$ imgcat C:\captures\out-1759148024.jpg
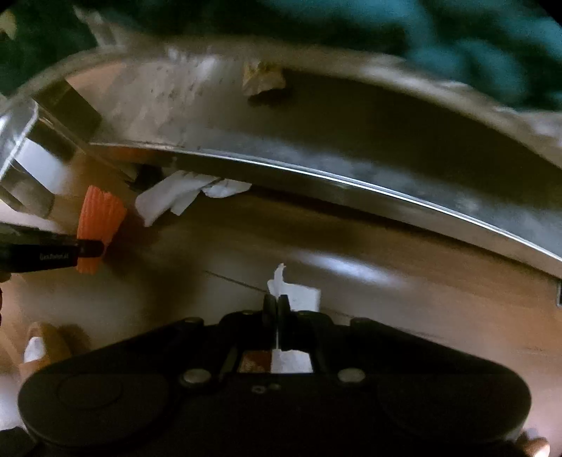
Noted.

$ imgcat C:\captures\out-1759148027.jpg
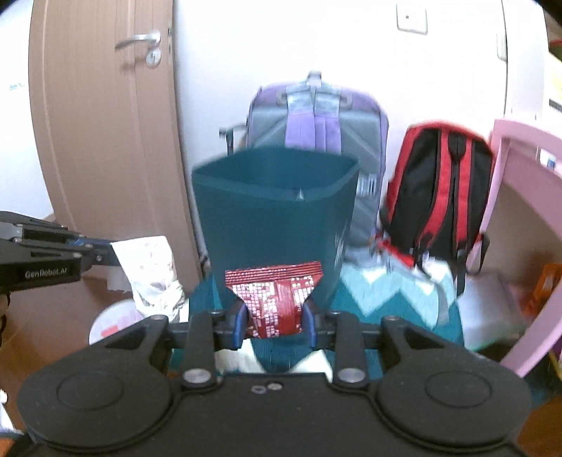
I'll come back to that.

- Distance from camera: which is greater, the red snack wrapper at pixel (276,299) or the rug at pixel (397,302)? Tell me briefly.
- Looks like the rug.
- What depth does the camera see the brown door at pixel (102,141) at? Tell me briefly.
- About 75.2 centimeters from the camera.
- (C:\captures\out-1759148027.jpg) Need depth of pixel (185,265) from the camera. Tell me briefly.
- Looks like 102.5 centimeters.
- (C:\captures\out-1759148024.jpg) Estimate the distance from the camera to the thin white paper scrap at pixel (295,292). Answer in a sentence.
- That's 22.3 centimeters.
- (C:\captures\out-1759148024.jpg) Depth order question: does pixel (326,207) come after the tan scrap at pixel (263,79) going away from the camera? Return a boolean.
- true
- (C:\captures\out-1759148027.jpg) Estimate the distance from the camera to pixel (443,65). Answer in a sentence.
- I'd say 46.3 centimeters.
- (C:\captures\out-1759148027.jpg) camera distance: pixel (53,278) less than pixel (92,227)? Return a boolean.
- true
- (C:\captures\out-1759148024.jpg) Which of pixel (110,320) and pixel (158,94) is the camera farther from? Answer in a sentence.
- I think pixel (110,320).
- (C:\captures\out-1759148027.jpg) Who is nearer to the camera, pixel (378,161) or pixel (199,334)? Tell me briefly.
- Looks like pixel (199,334).
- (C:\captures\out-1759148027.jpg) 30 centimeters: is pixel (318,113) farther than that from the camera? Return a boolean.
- true
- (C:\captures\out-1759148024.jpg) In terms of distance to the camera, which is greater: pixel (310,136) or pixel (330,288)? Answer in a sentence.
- Pixel (330,288) is the farther one.
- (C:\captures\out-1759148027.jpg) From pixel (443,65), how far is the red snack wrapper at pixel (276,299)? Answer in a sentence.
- I'd say 72.9 centimeters.
